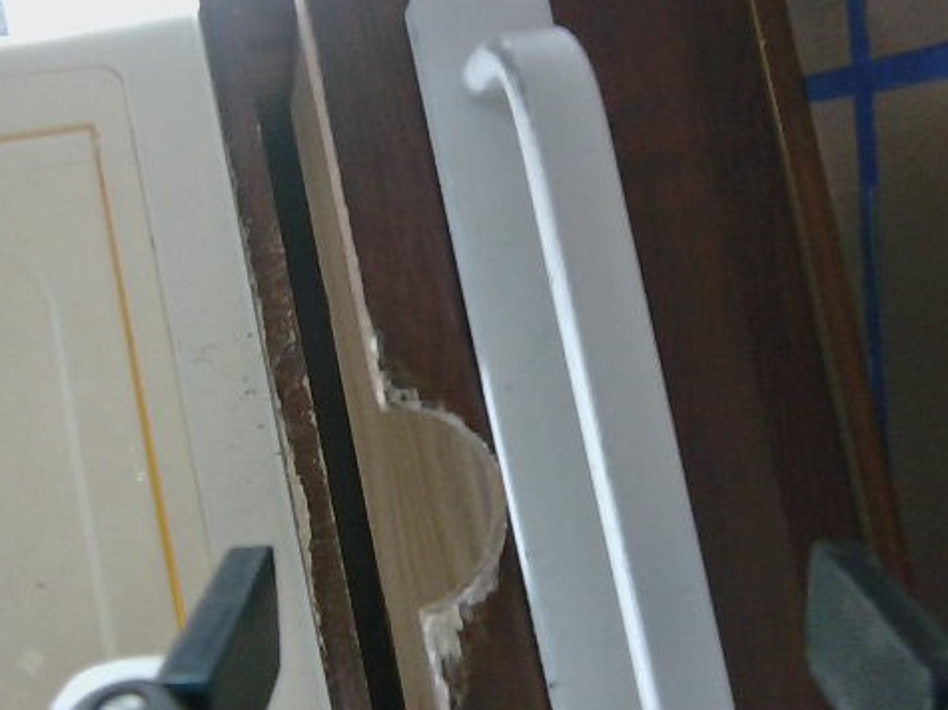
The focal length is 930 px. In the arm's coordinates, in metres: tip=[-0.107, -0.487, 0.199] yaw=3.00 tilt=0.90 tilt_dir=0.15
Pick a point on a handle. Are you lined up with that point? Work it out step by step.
Handle: at (533, 204)
Going straight down, the gripper lands at: (588, 521)
Gap right in the picture ~ -0.028 m
Gap up in the picture ~ 0.049 m
Picture right, in the arm's axes = (cos(yaw), sin(yaw)) = (cos(3.00), sin(3.00)) = (-0.990, 0.141)
Picture up, in the arm's axes = (-sin(yaw), cos(yaw)) = (-0.141, -0.990)
Move = gap right * picture right + gap up * picture up = -0.028 * (-0.990, 0.141) + 0.049 * (-0.141, -0.990) = (0.021, -0.052) m
New position = tip + move = (-0.107, -0.487) + (0.021, -0.052) = (-0.086, -0.539) m
Length of the move = sqrt(0.021**2 + (-0.052)**2) = 0.056 m
Lined up (within 0.02 m)? 0.056 >= 0.02, so no
